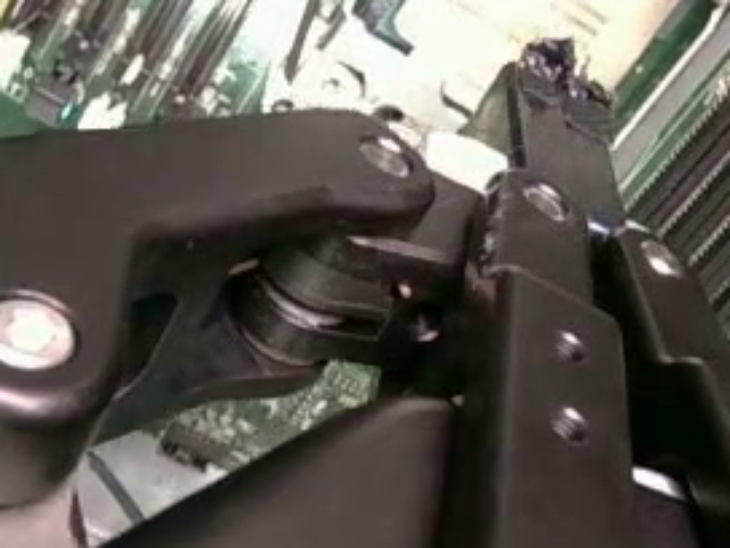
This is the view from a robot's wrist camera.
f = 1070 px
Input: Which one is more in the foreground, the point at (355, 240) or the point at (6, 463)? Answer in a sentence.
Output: The point at (6, 463) is closer.
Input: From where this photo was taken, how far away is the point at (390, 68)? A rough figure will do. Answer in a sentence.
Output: Its depth is about 201 mm.
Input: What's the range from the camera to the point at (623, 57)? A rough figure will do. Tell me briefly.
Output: Approximately 195 mm.
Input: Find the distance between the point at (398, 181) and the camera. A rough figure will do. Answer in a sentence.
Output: It's roughly 112 mm from the lens.
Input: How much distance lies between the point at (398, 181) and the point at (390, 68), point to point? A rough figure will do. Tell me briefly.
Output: Somewhere around 94 mm.
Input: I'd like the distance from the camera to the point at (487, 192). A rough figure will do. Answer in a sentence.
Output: The camera is 127 mm from the point at (487, 192).
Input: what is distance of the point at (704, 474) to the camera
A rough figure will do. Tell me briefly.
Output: Looks like 92 mm.
